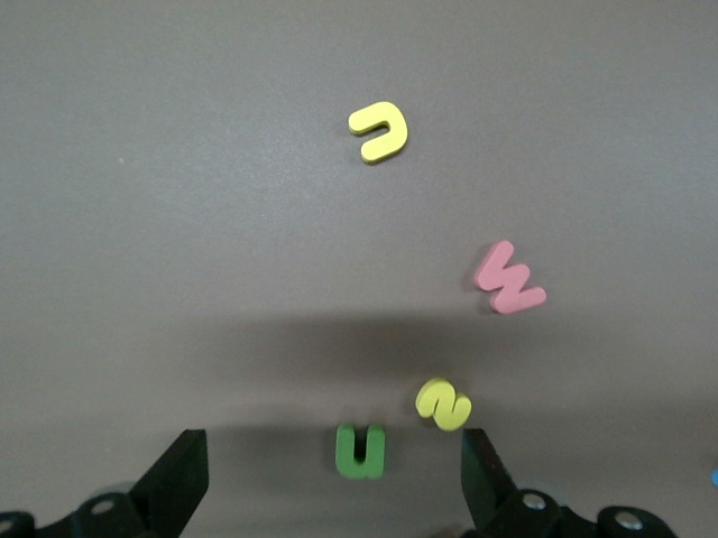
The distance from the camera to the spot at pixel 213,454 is 21.0 centimeters.
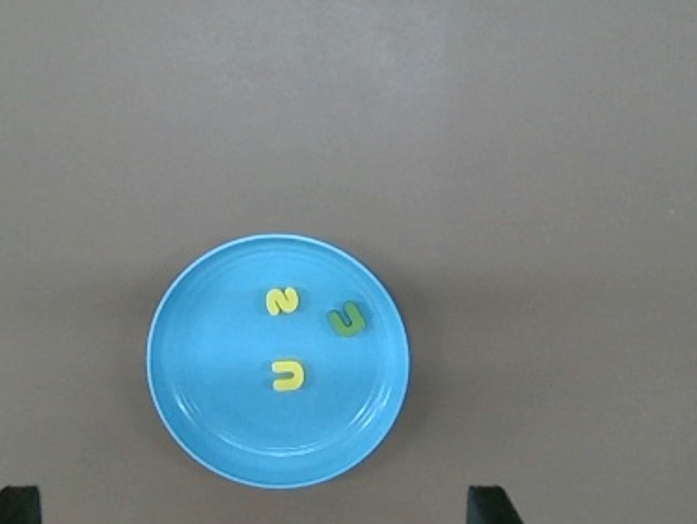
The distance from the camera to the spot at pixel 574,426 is 58.7 centimeters.
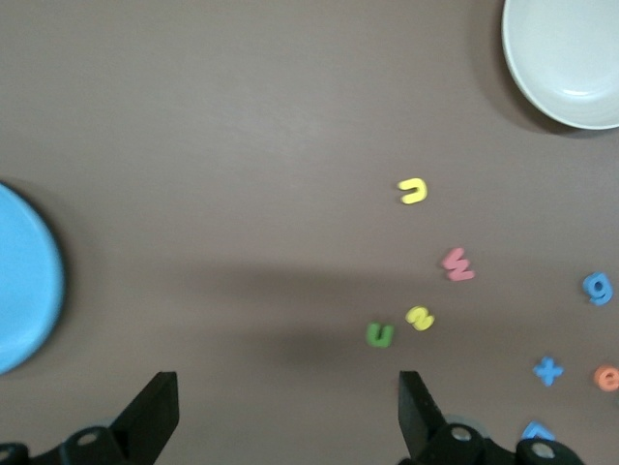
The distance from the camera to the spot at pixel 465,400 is 41.5 centimeters.
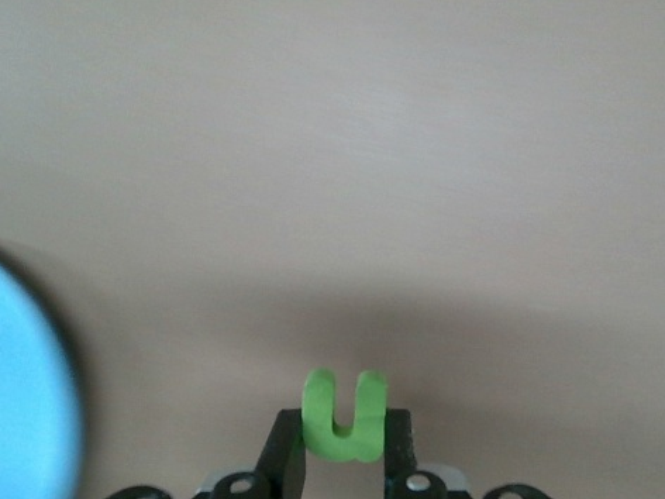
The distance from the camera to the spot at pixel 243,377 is 27.5 centimeters.
